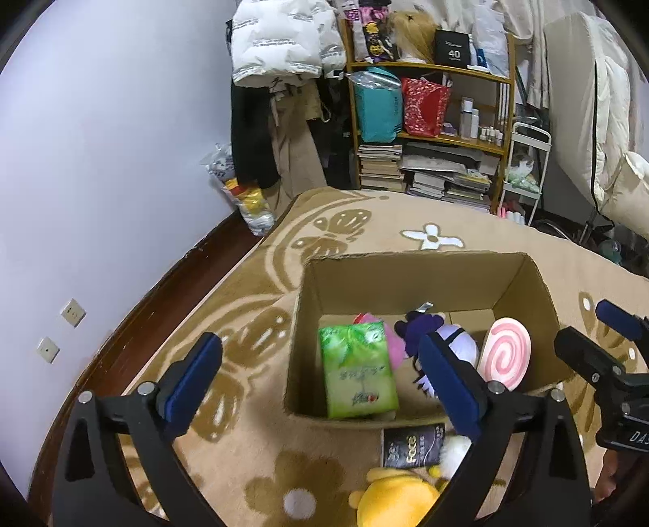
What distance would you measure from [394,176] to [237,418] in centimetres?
107.5

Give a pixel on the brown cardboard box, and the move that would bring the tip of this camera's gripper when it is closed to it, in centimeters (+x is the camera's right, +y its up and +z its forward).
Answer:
(410, 280), offset (9.1, 1.9, 11.5)

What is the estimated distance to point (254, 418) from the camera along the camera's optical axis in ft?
0.75

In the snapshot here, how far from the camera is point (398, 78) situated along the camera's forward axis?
77.1 cm

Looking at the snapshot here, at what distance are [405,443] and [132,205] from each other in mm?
1065

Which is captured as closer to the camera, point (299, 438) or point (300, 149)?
point (299, 438)

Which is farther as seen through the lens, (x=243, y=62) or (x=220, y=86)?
(x=220, y=86)

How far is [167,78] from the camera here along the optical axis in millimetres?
656

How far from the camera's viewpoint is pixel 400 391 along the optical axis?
23.0 centimetres

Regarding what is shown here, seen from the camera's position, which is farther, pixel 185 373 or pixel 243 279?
pixel 243 279

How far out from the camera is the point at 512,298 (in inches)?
9.07

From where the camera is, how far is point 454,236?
40.2cm

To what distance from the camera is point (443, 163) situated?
37.63 inches

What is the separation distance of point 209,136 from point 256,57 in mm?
530

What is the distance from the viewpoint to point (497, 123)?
2.691 ft

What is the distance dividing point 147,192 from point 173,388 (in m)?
1.02

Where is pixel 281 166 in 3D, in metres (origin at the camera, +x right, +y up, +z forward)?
(-0.176, 0.432, 1.038)

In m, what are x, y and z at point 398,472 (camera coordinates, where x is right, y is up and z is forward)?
(0.068, -0.184, 0.156)
